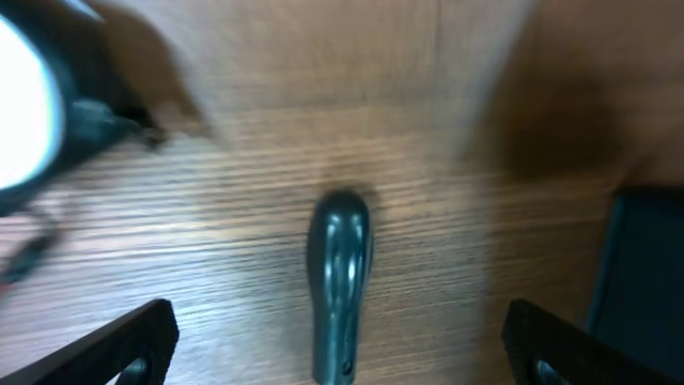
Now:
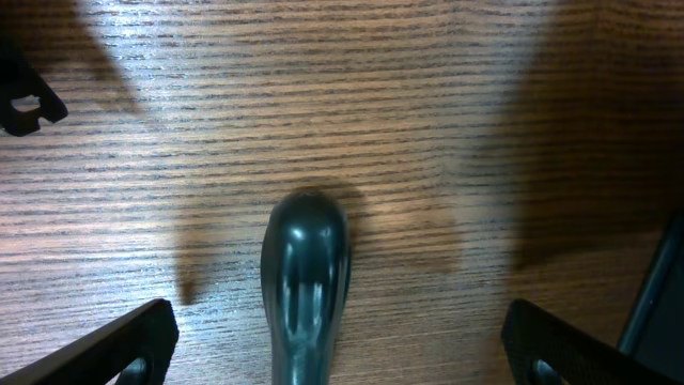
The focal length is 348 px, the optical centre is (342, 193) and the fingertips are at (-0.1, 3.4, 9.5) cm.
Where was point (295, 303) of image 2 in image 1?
[335, 281]
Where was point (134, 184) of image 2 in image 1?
[206, 191]
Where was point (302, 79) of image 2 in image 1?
[331, 108]
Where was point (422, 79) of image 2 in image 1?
[417, 105]
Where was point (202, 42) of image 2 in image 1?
[260, 84]
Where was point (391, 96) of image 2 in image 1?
[396, 118]
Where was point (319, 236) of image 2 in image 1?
[351, 222]
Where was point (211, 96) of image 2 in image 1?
[265, 123]
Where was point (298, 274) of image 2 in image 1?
[337, 252]
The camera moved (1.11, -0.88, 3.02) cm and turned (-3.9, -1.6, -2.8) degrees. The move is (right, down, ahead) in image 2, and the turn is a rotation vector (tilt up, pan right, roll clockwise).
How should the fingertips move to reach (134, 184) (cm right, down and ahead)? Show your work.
In image 1: (206, 191)
Lens distortion: small
Without the rotation = (206, 191) rotated by (3.9, 1.6, 2.8) degrees = (217, 161)
Parallax in x = 217 - 134 = 83 px
Pixels from centre = 217 - 342 = -125 px
Depth = (focal length * move right - pixels from centre * move ahead) / parallax = (348 * 1.11 - (-125) * 3.02) / 83 = (386.28 - (-377.5)) / 83 = 763.78 / 83 = 9.2 cm
Right of the camera = (x - centre x) * depth / focal length = (134 - 342) * 9.2 / 348 = -5.5 cm
Down from the camera = (y - centre y) * depth / focal length = (184 - 193) * 9.2 / 348 = -0.2 cm
Offset = (right, down, depth) - fingertips = (-5.5, -0.2, 9.2) - (-0.1, 3.4, 9.5) = (-5.4, -3.6, -0.3) cm
Between the fingers? no
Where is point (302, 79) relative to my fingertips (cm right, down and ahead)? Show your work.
In image 1: (331, 108)
Lens distortion: small
Without the rotation = (331, 108) rotated by (3.9, 1.6, 2.8) degrees = (345, 82)
Parallax in x = 345 - 302 = 43 px
Pixels from centre = 345 - 342 = 3 px
Depth = (focal length * move right - pixels from centre * move ahead) / parallax = (348 * 1.11 - 3 * 3.02) / 43 = (386.28 - 9.06) / 43 = 377.22 / 43 = 8.8 cm
Right of the camera = (x - centre x) * depth / focal length = (302 - 342) * 8.8 / 348 = -1.0 cm
Down from the camera = (y - centre y) * depth / focal length = (79 - 193) * 8.8 / 348 = -2.9 cm
Offset = (right, down, depth) - fingertips = (-1.0, -2.9, 8.8) - (-0.1, 3.4, 9.5) = (-0.9, -6.3, -0.7) cm
Between the fingers? no
